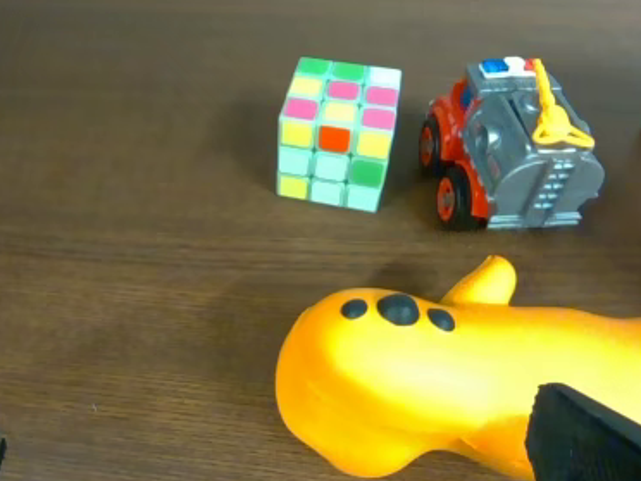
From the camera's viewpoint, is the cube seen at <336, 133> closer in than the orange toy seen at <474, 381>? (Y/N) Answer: N.
